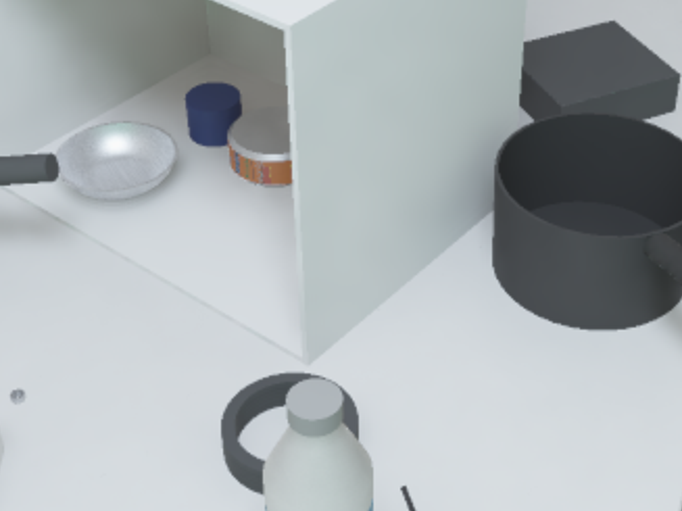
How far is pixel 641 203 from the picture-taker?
1.088 metres

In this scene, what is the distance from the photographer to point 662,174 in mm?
1055

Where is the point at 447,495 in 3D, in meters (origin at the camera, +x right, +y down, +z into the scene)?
(0.072, 0.162, 0.871)

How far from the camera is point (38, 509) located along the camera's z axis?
87.5 cm

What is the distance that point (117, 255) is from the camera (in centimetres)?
107.5

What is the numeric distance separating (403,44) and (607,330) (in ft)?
0.928

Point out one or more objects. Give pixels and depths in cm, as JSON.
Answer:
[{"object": "can", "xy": [261, 147], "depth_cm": 112.3}, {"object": "cylinder", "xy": [211, 113], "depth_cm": 116.1}]

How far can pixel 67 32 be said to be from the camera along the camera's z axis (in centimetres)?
115.4

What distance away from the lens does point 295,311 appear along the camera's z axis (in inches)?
39.74

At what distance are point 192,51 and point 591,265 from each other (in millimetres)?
526

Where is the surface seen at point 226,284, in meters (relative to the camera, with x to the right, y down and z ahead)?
(-0.091, 0.023, 1.036)

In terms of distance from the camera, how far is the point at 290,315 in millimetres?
1006

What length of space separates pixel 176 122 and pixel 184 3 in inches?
4.94

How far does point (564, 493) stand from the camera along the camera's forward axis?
86.9 cm
